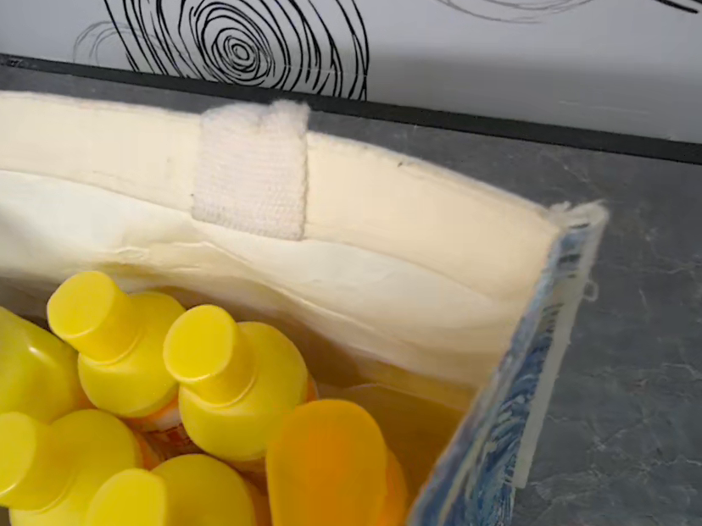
The amber pump bottle at x=325, y=501 — depth? Approximately 144 mm
For this image, is pixel x=682, y=510 less than 800 mm away from the camera? Yes
So is pixel x=276, y=239 further from the camera than 100 mm, would you say? Yes
How much distance separates the camera from pixel x=113, y=240? Approximately 225 mm
Pixel x=388, y=108 closer than pixel x=632, y=467? No
What is the true 3D distance from pixel x=32, y=428 to the amber pump bottle at x=325, y=501? Approximately 114 mm
For pixel x=32, y=428 and pixel x=604, y=9, whose distance to the camera is larger? Pixel x=604, y=9
